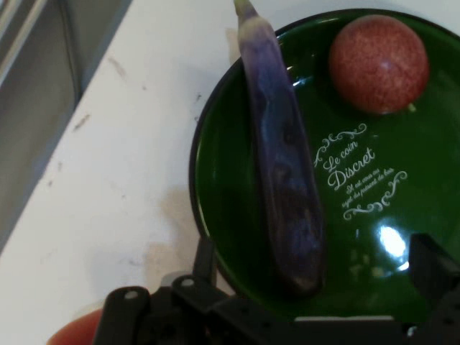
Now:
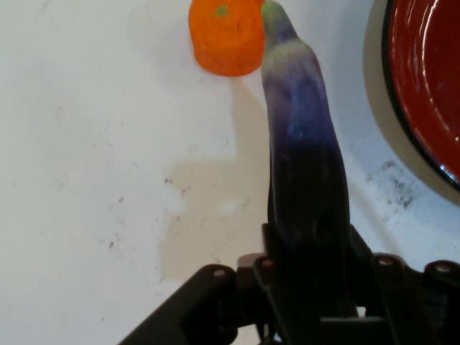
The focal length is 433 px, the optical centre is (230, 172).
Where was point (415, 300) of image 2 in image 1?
on the gripper
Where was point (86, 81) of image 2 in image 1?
out of view
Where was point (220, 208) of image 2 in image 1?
out of view
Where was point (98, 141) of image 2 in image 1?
out of view
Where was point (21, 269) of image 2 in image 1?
out of view
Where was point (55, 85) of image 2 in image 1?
out of view
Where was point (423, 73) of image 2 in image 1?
out of view
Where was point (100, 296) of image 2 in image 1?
out of view
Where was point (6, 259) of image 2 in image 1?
out of view
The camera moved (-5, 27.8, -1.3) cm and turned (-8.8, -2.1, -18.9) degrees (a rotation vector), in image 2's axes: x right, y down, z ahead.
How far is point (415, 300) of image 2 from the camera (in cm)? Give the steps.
Same point in image 1: it moves with the camera, so can't triangulate
Depth by eye ≈ 10.6 cm
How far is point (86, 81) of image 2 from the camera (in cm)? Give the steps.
Same point in image 1: out of view, so can't triangulate
Depth by eye ≈ 36.5 cm
